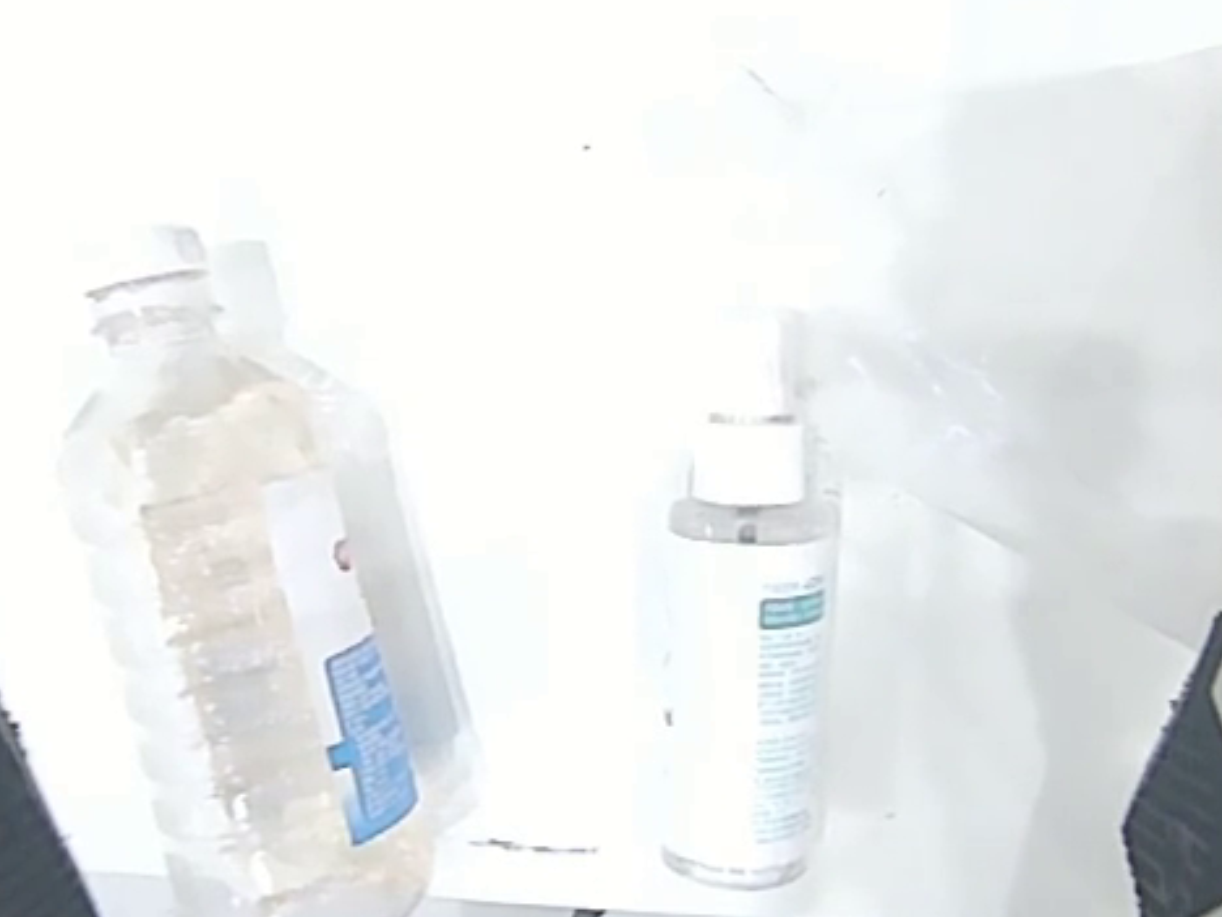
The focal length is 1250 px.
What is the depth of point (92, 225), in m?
0.338
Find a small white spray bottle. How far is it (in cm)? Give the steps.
Position in the image: (753, 539)
Edges: (734, 887), (764, 313)
Size in pixels = sqrt((764 - 734)^2 + (887 - 313)^2) = 575 px
Physical size ≈ 14.2 cm
Depth = focal length * physical size / size in pixels = 1250 * 14.2 / 575 = 30.9 cm
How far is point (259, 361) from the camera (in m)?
0.339
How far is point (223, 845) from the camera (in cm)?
29.8
